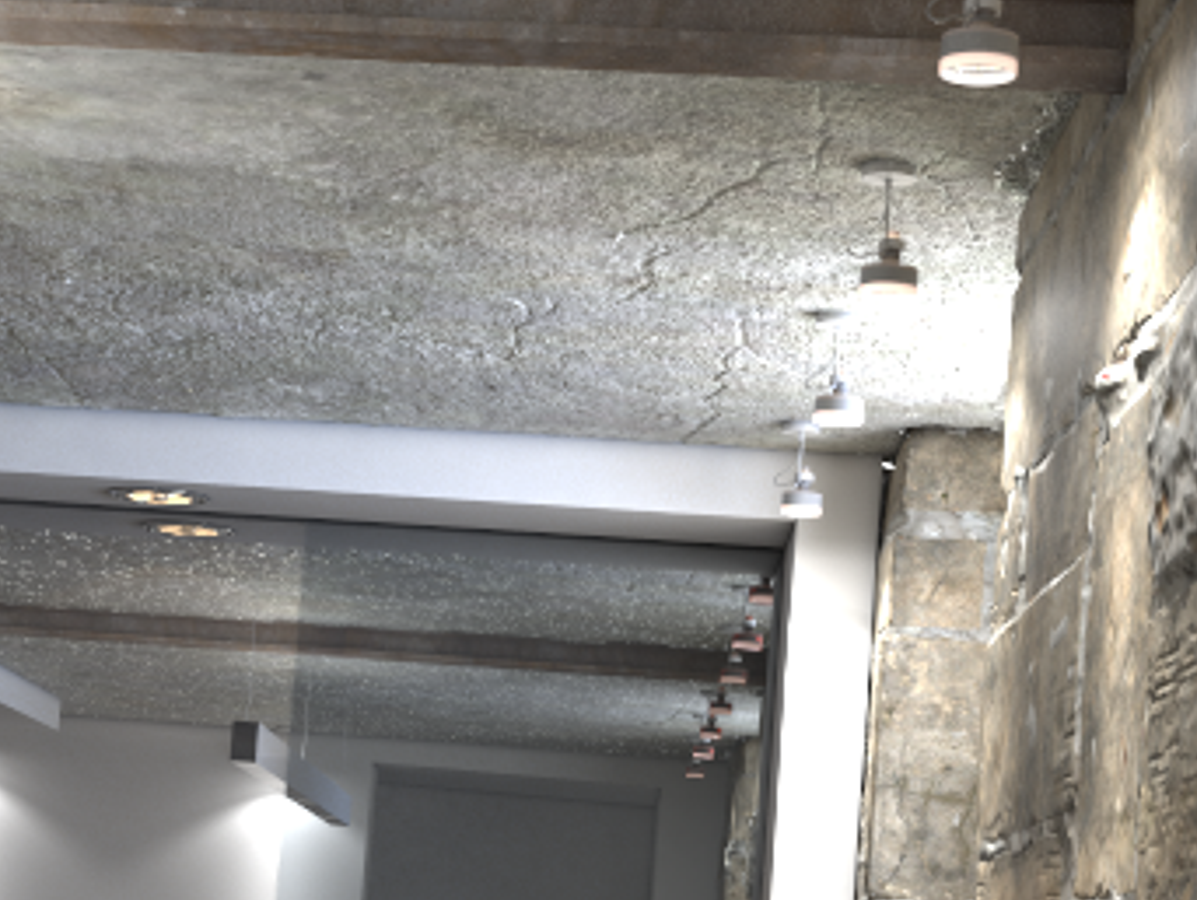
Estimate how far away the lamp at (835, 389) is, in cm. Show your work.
Edges: (837, 307), (838, 429)
Physical span ≈ 19.1 cm
Span in pixels = √((838 − 837)² + (429 − 307)²) = 122 px
Focal length ≈ 3100 px
Distance = focal length × physical span ÷ span in pixels = 3100 × 19.1 ÷ 122 = 485.3 cm
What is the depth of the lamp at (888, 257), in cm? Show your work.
Edges: (887, 154), (887, 306)
Physical span ≈ 19.4 cm
Span in pixels = 306 − 154 = 152 px
Distance = focal length × physical span ÷ span in pixels = 3100 × 19.4 ÷ 152 = 395.7 cm
